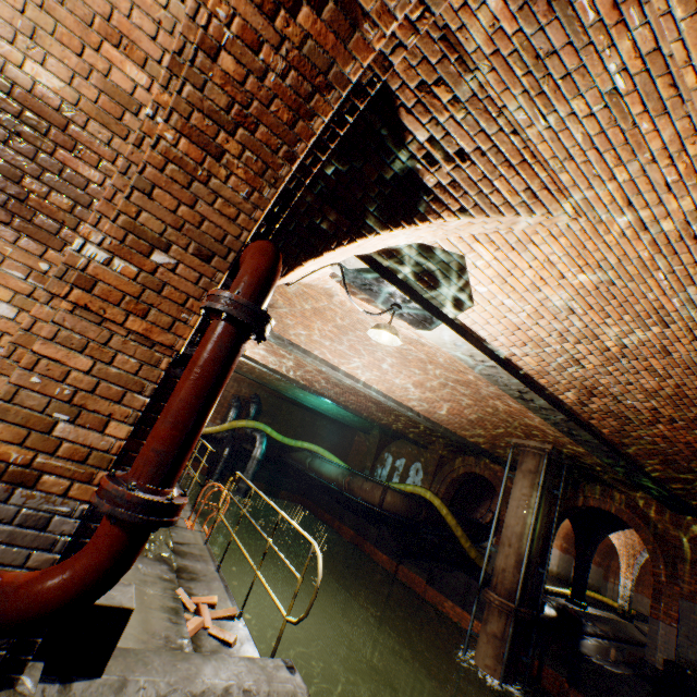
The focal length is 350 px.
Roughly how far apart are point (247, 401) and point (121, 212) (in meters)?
21.9

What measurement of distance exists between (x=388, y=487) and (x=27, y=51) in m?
16.1

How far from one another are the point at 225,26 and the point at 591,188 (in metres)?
2.67

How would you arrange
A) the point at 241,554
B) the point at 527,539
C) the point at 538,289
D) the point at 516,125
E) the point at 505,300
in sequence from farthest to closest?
the point at 241,554, the point at 527,539, the point at 505,300, the point at 538,289, the point at 516,125

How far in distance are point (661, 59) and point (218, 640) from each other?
5.99 m

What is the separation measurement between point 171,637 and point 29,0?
5.02 meters

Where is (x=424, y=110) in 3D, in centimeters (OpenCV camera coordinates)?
(54, -170, 249)

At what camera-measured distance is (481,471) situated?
16.1m

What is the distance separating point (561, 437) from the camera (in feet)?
27.1

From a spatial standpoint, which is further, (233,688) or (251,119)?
(233,688)

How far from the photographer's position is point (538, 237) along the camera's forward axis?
3.25 m

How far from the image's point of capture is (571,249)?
10.7 ft

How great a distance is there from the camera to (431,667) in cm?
1165

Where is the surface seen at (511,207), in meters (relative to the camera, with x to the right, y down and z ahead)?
(1.39, -1.20, 2.97)

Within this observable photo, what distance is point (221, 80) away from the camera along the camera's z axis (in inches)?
71.8

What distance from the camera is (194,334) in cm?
259

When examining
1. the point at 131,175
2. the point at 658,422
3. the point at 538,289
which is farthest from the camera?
the point at 658,422

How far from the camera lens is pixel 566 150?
249 cm

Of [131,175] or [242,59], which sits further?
[131,175]

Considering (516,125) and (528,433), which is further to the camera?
(528,433)

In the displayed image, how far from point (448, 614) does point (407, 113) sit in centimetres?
1477

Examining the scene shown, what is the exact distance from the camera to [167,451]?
1634 mm

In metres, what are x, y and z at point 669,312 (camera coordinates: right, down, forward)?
(3.26, -0.37, 3.54)
